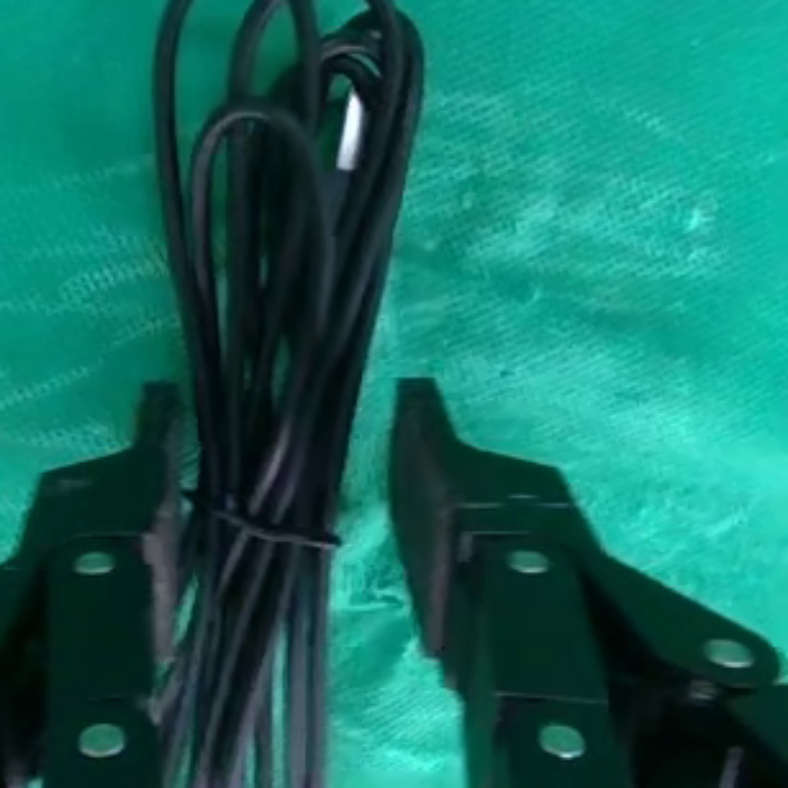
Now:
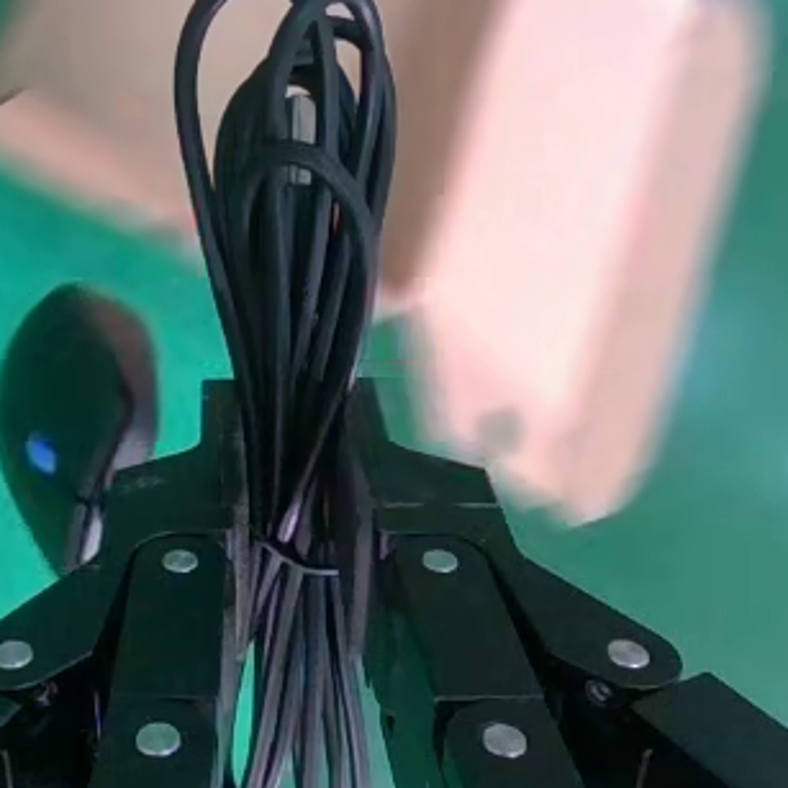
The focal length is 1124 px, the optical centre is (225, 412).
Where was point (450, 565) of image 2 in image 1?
on the gripper
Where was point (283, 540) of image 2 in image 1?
moved
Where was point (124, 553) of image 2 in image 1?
on the gripper
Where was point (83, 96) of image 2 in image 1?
out of view
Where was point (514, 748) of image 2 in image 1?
on the gripper
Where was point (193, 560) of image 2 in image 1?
on the gripper
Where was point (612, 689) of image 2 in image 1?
on the gripper
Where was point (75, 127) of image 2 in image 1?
out of view
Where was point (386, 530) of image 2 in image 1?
on the gripper
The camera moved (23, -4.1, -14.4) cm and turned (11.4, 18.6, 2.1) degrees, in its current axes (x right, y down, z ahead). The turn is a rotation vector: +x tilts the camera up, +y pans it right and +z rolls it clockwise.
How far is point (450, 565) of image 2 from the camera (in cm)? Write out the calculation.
In image 1: it moves with the camera, so can't triangulate
Depth ≈ 11.3 cm
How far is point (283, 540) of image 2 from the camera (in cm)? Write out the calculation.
In image 1: it moved, so can't triangulate
Depth ≈ 14.7 cm
